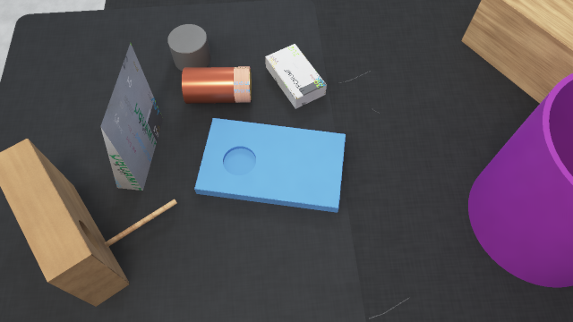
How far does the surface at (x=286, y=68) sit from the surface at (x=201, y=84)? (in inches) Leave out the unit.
3.2
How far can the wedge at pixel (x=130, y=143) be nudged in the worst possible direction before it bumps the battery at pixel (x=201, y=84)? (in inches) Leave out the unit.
0.9
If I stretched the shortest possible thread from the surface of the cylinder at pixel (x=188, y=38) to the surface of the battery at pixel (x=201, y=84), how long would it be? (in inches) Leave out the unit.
0.5
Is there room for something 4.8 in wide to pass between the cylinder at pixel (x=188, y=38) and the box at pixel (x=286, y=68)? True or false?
false
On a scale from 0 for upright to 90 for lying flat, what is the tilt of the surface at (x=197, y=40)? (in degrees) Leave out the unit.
90
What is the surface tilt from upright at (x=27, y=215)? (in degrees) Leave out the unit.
90
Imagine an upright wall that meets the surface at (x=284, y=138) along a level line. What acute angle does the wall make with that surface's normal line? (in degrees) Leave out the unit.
0
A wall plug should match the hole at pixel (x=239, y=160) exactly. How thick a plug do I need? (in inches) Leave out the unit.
1.1
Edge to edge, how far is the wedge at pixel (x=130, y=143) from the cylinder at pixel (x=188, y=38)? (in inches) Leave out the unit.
2.3
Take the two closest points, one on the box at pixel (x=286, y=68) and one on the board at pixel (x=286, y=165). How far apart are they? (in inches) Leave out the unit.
1.1
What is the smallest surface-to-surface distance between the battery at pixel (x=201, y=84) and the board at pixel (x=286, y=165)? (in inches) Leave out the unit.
0.6
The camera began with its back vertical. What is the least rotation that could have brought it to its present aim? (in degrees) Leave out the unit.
62
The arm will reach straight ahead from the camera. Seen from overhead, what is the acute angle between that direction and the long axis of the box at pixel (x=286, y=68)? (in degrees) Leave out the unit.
31
